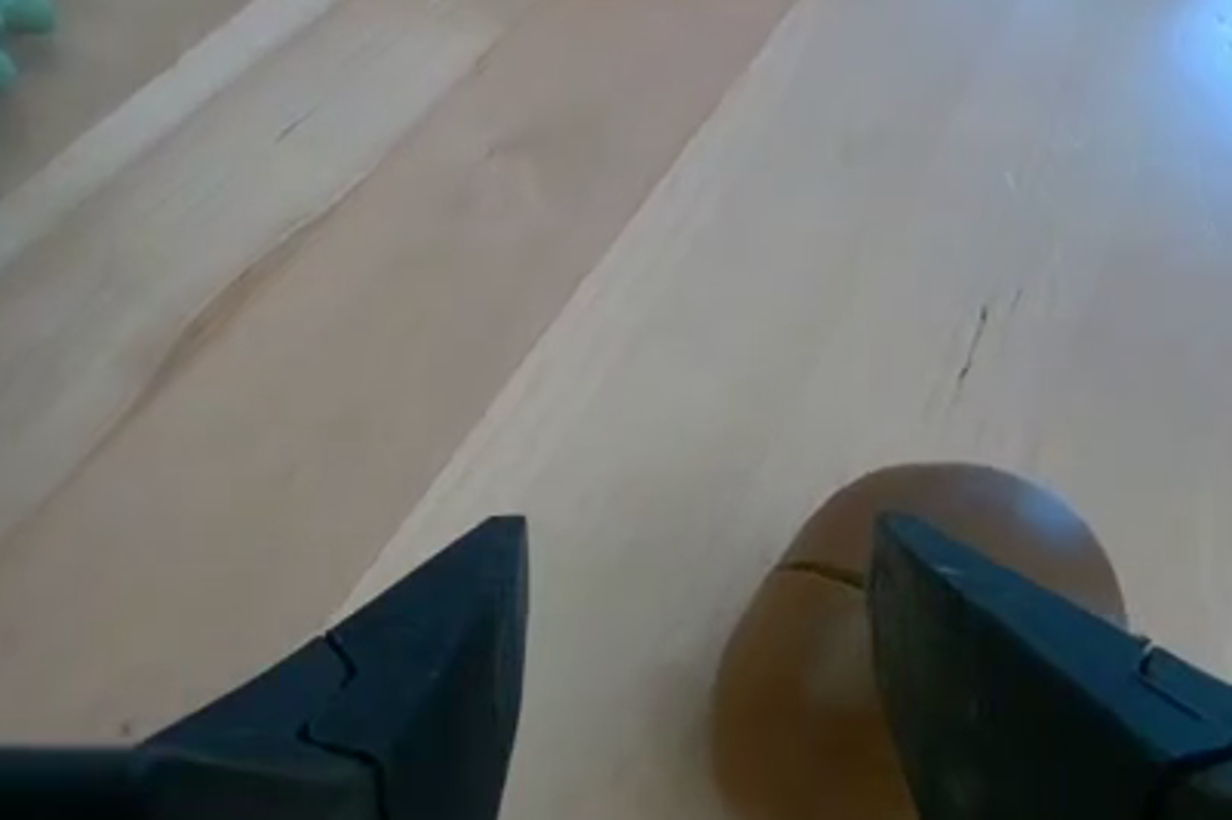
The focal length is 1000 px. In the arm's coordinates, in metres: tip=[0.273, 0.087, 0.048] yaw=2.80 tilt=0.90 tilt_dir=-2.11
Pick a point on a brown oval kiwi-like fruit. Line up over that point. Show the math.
Brown oval kiwi-like fruit: at (803, 750)
Where the gripper would land: (568, 685)
Gap right in the picture ≈ 0.024 m
Gap up in the picture ≈ -0.015 m
Picture right, in the arm's axes = (cos(yaw), sin(yaw)) = (cos(2.80), sin(2.80)) = (-0.942, 0.335)
Picture up, in the arm's axes = (-sin(yaw), cos(yaw)) = (-0.335, -0.942)
Move = gap right × picture right + gap up × picture up = 0.024 × (-0.942, 0.335) + (-0.015) × (-0.335, -0.942) = (-0.018, 0.022) m
Goal = tip + move = (0.273, 0.087) + (-0.018, 0.022) = (0.255, 0.109) m
Length of the move = √((-0.018)² + 0.022²) = 0.028 m
Lined up already (within 0.02 m)? 0.028 ≥ 0.02, so no
